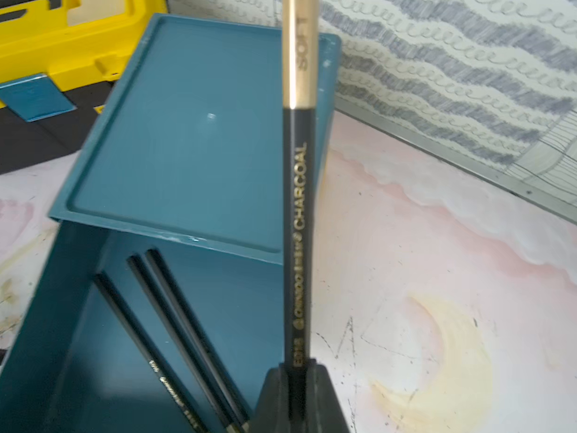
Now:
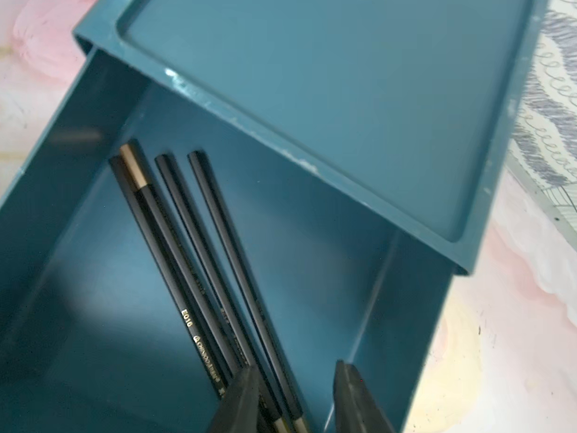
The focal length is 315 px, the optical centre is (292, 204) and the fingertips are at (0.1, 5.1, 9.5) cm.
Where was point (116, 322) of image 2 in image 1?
[115, 384]
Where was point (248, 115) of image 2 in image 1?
[155, 227]
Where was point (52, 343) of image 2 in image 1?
[77, 408]
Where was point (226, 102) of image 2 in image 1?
[141, 224]
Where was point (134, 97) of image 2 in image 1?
[103, 237]
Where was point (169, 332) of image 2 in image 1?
[151, 384]
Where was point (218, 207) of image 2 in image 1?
[166, 287]
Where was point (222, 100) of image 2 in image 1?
[139, 224]
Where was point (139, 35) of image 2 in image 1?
[82, 205]
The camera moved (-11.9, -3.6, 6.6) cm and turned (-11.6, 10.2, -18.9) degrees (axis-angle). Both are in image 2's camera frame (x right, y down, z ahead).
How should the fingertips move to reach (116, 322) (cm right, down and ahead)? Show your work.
Match in image 1: (115, 384)
Lens distortion: small
Corrected for the turn = (115, 384) rotated by (11.6, -10.2, 18.9) degrees = (7, 249)
Shift in x = 7 - 116 = -109 px
Pixels from centre = 7 - 292 = -285 px
Depth = (focal length * move right - pixels from centre * move ahead) / shift = (315 * (-11.9) - (-285) * 6.6) / (-109) = (-3748.5 - (-1881)) / (-109) = -1867.5 / (-109) = 17.1 cm
Right of the camera ~ -9.5 cm
Down from the camera ~ 6.0 cm
Offset = (right, down, depth) - fingertips = (-9.5, 6.0, 17.1) - (0.1, 5.1, 9.5) = (-9.6, 0.9, 7.6) cm
Between the fingers? no
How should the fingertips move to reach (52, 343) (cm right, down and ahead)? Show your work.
Match in image 1: (77, 408)
Lens distortion: small
Corrected for the turn = (77, 408) rotated by (11.6, -10.2, 18.9) degrees = (-44, 261)
Shift in x = -44 - 52 = -96 px
Pixels from centre = -44 - 292 = -336 px
Depth = (focal length * move right - pixels from centre * move ahead) / shift = (315 * (-11.9) - (-336) * 6.6) / (-96) = (-3748.5 - (-2217.6)) / (-96) = -1530.9 / (-96) = 15.9 cm
Right of the camera ~ -12.1 cm
Down from the camera ~ 6.6 cm
Offset = (right, down, depth) - fingertips = (-12.1, 6.6, 15.9) - (0.1, 5.1, 9.5) = (-12.2, 1.5, 6.4) cm
Between the fingers? no
